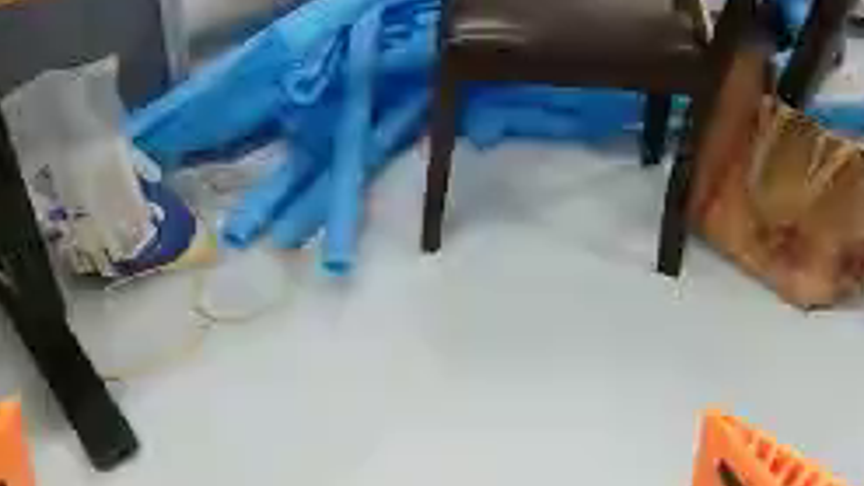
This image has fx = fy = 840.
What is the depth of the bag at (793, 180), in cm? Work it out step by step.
True size ≈ 29.0 cm
Endpoints: (733, 262), (831, 130)
Size in pixels = √((831 − 733)² + (262 − 130)²) = 164 px
Distance from the camera = focal length × true size ÷ size in pixels = 840 × 29.0 ÷ 164 = 148.5 cm
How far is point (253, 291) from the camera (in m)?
1.47
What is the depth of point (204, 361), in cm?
134.1
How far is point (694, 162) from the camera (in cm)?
137.6
